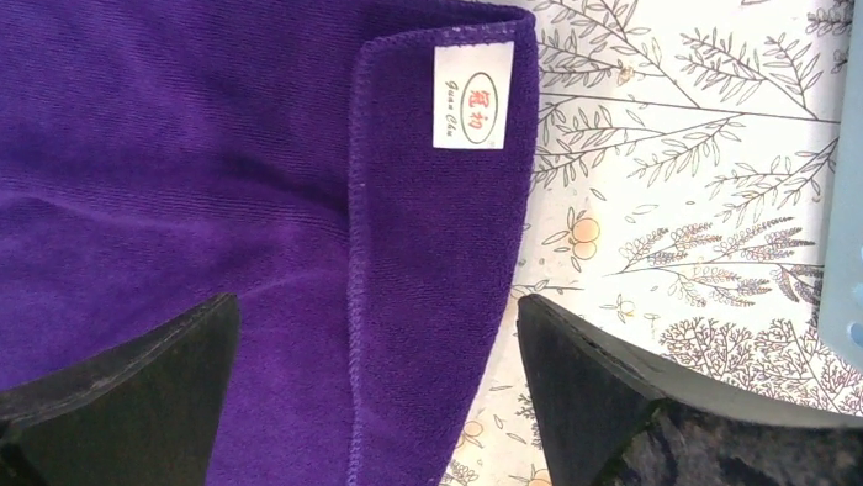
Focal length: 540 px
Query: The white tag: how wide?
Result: 2.3 cm
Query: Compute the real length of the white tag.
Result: 3.4 cm
